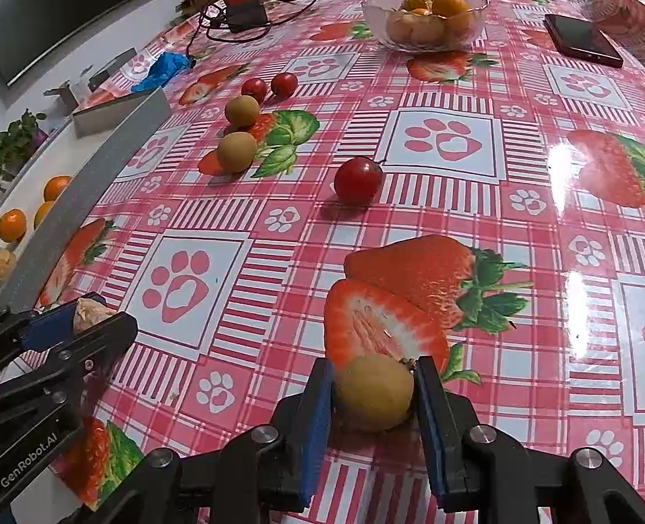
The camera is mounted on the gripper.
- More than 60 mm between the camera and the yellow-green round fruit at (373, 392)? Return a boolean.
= True
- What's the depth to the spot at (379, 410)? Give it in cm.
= 9.7
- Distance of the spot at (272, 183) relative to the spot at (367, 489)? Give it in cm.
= 16.8
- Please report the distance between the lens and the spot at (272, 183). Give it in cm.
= 20.6
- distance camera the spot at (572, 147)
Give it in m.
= 0.171
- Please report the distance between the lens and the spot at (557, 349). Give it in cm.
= 11.1
